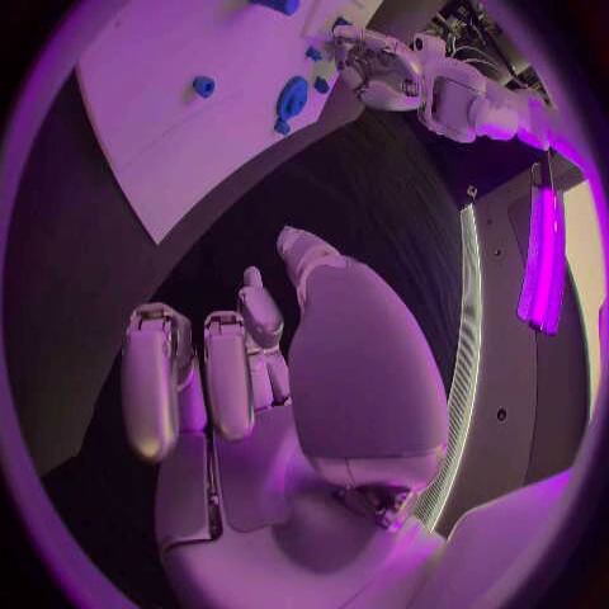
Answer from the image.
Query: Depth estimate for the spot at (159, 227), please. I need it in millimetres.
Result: The spot at (159, 227) appears at a camera distance of 154mm.
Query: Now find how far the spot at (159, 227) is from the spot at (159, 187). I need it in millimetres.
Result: The estimated distance from the spot at (159, 227) to the spot at (159, 187) is 48mm.
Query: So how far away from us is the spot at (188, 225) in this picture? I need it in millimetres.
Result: The range from the camera to the spot at (188, 225) is 219mm.
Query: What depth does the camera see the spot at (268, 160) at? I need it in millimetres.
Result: Along the camera's viewing axis, the spot at (268, 160) is 306mm out.
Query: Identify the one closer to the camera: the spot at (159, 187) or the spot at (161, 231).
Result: Measured from the camera, the closer of the spot at (159, 187) and the spot at (161, 231) is the spot at (159, 187).
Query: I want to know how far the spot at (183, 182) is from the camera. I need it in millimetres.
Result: From where the picture was taken, the spot at (183, 182) is about 147mm away.
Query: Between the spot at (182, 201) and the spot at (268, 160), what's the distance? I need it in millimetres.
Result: The 3D distance between the spot at (182, 201) and the spot at (268, 160) comes to 213mm.
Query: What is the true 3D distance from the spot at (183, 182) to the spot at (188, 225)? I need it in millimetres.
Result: Straight-line distance, the spot at (183, 182) to the spot at (188, 225): 84mm.
